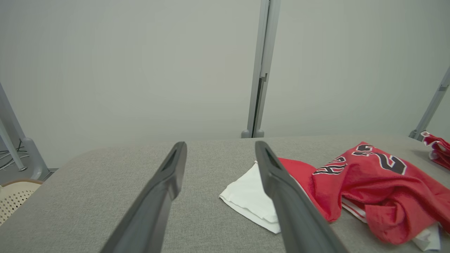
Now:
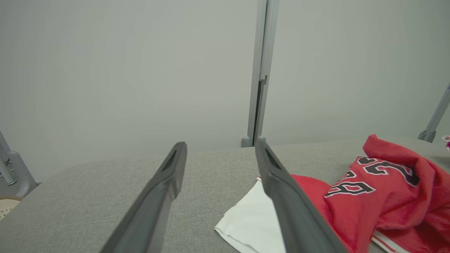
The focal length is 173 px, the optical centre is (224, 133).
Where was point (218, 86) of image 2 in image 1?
[221, 82]
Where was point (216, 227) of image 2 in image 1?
[220, 195]
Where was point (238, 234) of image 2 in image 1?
[238, 201]
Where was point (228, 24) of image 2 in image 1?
[232, 24]
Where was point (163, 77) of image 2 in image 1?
[171, 72]
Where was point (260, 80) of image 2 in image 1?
[260, 77]
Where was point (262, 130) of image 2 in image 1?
[261, 123]
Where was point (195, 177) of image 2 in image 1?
[202, 159]
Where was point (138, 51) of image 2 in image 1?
[149, 47]
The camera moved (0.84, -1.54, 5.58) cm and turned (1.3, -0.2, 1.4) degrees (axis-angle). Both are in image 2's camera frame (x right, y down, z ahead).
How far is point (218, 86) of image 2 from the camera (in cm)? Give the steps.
In image 1: (221, 82)
Lens distortion: small
With the camera's turn undone = (221, 82) rotated by (-1.3, 0.2, -1.4) degrees = (220, 86)
Disparity in x = 220 - 218 = 2 px, too small to triangulate
Depth by eye: about 67.3 cm
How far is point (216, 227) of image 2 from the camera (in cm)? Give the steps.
In image 1: (220, 195)
Lens distortion: small
With the camera's turn undone = (220, 195) rotated by (-1.3, 0.2, -1.4) degrees = (222, 200)
Disparity in y = 200 - 227 = -27 px
Pixels from centre = 200 - 133 = 67 px
Depth = (focal length * move down - pixels from centre * move ahead) / disparity = (173 * (-1.54) - 67 * 5.58) / (-27) = (-266.42 - 373.86) / (-27) = -640.28 / (-27) = 23.7 cm
